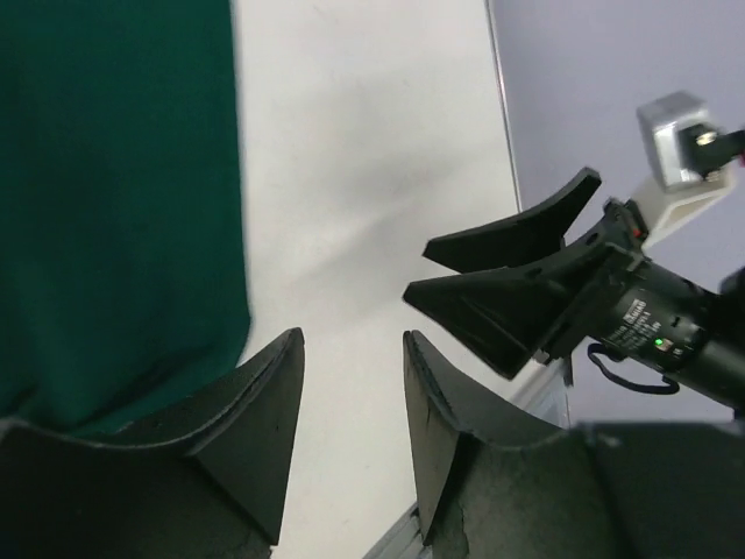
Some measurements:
In the direction the gripper is pointing, how far off is the green cloth seen at (125, 317)?

0.095 meters

For the green cloth seen at (125, 317), what's the left/right correction for the gripper?

left 0.164 meters

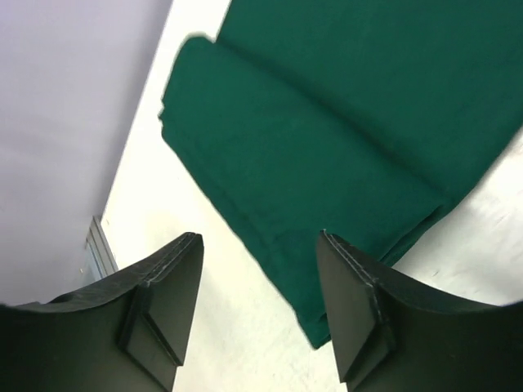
In the direction the gripper is pointing, how far off is the green cloth seen at (349, 118)?

0.122 meters

For the green cloth seen at (349, 118), what's the left/right correction for the gripper?

right 0.072 meters

